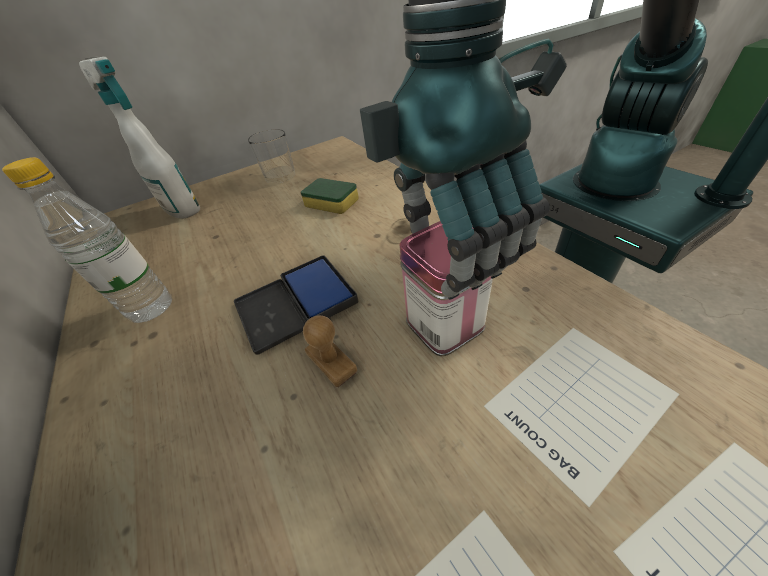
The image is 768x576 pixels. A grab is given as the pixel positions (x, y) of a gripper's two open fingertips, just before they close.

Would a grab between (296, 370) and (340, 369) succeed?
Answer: No

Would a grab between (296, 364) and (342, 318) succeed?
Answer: Yes

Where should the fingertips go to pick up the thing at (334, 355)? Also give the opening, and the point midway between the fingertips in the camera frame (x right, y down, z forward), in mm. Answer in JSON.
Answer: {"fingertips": [[301, 356], [342, 326]], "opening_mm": 52, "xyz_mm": [-64, 55, 334]}

